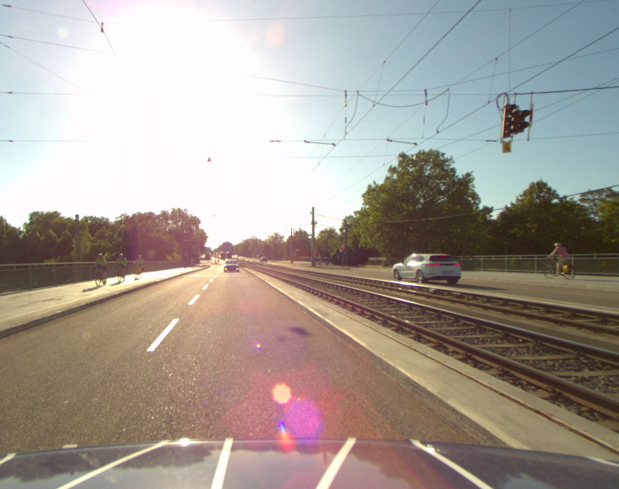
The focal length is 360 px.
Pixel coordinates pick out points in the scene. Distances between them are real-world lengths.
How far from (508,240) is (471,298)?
49426mm

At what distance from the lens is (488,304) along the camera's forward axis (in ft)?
40.1

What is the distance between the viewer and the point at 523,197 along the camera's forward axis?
59.8m

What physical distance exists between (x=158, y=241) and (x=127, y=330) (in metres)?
69.9

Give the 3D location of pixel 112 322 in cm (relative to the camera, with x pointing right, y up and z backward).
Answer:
(-521, -206, -864)

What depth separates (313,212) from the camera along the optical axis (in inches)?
2608

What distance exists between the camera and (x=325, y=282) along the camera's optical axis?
21.3 metres

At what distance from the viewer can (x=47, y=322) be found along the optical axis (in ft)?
26.0

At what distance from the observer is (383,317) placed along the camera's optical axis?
9.42 meters

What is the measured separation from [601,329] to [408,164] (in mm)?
40662

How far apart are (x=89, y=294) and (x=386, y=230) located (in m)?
38.1

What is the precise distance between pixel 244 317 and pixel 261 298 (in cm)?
436

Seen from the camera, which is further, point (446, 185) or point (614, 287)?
point (446, 185)

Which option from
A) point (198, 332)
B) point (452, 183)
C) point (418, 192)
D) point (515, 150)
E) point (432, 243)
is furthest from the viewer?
point (418, 192)

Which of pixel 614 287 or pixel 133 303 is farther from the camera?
pixel 614 287

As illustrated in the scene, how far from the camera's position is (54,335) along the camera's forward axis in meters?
7.08

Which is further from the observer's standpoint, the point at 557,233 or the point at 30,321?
the point at 557,233

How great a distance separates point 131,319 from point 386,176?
148 ft

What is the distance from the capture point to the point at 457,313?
955cm

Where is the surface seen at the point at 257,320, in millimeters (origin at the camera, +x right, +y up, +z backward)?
(-1362, -1908, -8961)

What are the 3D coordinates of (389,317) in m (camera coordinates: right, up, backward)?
(1.83, -1.82, -9.53)

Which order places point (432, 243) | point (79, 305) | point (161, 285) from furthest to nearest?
point (432, 243), point (161, 285), point (79, 305)

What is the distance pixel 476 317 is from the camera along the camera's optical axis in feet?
29.5
